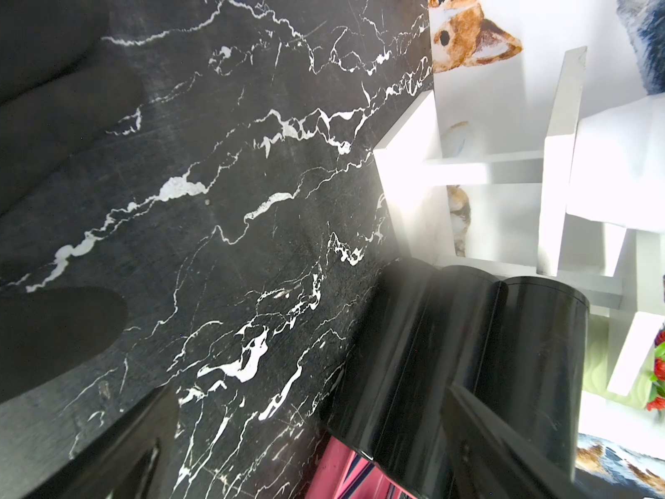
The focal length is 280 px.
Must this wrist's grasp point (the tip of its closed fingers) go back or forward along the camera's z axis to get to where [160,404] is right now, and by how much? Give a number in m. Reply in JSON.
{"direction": "back", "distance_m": 0.019}

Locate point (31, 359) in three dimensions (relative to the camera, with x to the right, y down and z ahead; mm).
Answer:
(-101, 35, 87)

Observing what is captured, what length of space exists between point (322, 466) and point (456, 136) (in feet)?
1.531

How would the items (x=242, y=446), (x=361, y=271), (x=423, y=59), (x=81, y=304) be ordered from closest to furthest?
(x=81, y=304) < (x=242, y=446) < (x=361, y=271) < (x=423, y=59)

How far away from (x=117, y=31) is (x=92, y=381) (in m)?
0.161

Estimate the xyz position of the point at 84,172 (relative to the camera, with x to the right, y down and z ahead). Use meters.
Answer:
(-0.115, -0.033, 0.120)

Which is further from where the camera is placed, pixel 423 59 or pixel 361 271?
pixel 423 59

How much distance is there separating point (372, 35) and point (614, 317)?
0.405 meters

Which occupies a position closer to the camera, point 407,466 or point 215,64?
point 215,64

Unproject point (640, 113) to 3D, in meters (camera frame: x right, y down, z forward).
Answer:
(0.260, -0.108, 0.256)

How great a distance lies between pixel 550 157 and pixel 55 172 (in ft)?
1.037

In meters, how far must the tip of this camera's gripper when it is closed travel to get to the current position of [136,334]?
0.111

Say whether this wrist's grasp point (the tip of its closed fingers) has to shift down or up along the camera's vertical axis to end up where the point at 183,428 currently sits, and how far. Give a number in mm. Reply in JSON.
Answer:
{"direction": "down", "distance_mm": 58}

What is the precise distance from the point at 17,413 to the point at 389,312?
267 millimetres

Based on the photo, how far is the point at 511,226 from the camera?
19.76 inches

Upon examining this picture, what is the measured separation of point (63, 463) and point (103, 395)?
0.099 feet

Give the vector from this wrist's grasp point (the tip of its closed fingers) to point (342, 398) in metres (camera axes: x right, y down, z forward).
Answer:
(0.016, 0.087, 0.181)

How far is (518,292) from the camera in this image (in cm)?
26.3

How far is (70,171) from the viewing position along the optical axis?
116 millimetres

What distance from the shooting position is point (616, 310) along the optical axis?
13.78 inches

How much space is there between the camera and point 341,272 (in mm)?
287

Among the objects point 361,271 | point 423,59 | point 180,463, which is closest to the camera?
point 180,463

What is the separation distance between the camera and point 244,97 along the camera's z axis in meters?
0.179

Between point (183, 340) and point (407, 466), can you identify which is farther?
point (407, 466)

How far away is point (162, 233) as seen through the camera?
0.149 m

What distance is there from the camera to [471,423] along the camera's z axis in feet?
0.262

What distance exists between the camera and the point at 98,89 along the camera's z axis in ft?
0.347
